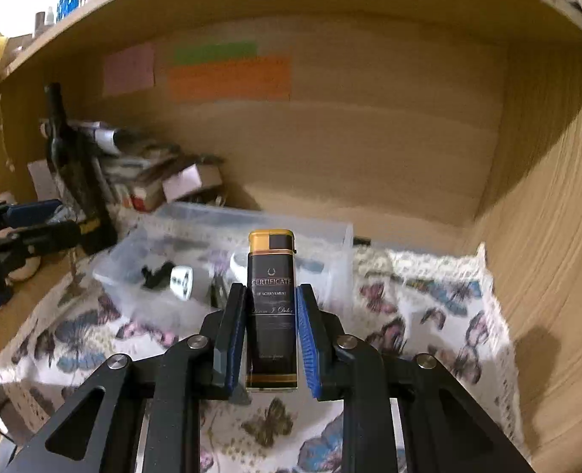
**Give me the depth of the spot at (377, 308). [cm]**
approximately 28.9cm

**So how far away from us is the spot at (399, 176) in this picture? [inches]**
approximately 14.1in

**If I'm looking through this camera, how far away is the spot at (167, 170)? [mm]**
approximately 372mm

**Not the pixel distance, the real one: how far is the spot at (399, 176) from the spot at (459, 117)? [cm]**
approximately 13.0cm

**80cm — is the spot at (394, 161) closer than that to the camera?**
yes

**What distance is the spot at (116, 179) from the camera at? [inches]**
approximately 13.1in

